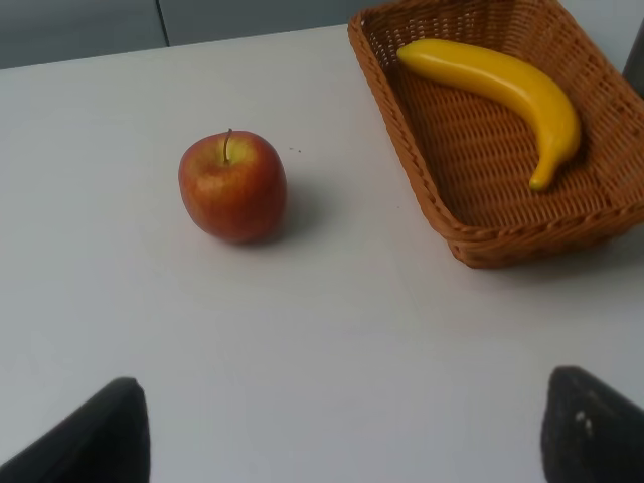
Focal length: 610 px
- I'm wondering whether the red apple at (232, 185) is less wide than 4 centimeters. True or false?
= false
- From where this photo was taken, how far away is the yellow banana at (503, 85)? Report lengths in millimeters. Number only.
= 514
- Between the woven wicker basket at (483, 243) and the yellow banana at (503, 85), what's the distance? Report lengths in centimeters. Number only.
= 19.5
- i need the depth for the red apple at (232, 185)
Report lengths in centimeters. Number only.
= 41.3
